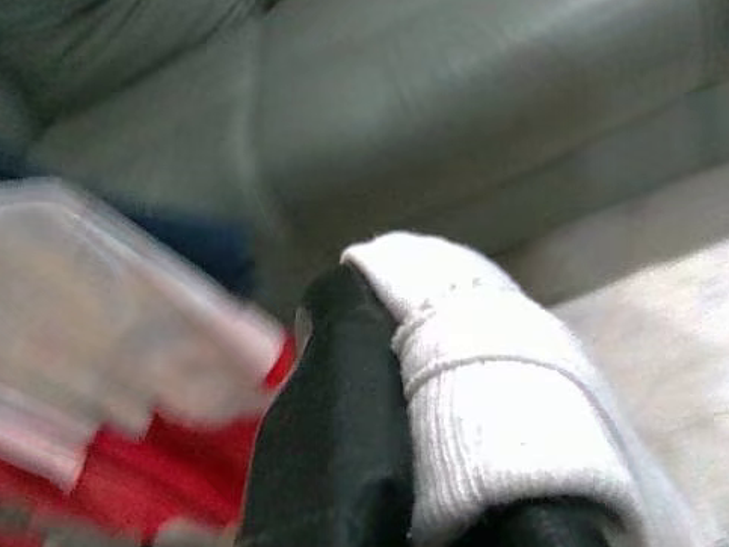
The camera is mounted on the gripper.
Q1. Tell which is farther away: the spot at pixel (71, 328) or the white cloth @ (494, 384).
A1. The spot at pixel (71, 328)

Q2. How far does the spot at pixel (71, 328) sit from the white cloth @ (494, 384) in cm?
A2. 40.0 centimetres

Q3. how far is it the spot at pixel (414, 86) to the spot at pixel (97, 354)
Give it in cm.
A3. 43.7 centimetres

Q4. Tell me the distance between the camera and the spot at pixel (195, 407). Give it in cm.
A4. 47.0 centimetres

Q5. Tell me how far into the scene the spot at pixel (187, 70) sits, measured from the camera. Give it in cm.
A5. 91.8 centimetres

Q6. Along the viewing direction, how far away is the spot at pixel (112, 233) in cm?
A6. 37.2 centimetres

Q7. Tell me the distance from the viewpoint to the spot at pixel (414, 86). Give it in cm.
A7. 67.2 centimetres

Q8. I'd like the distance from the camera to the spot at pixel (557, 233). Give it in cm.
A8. 92.6 centimetres

